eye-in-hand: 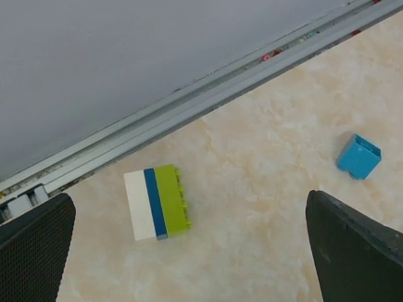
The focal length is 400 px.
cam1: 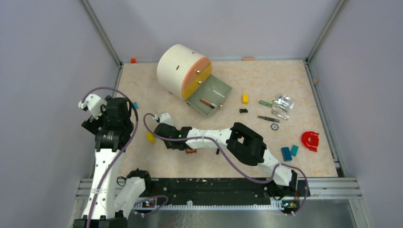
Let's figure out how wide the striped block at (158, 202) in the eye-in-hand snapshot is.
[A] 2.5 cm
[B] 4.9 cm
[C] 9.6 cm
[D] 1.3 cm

[B]

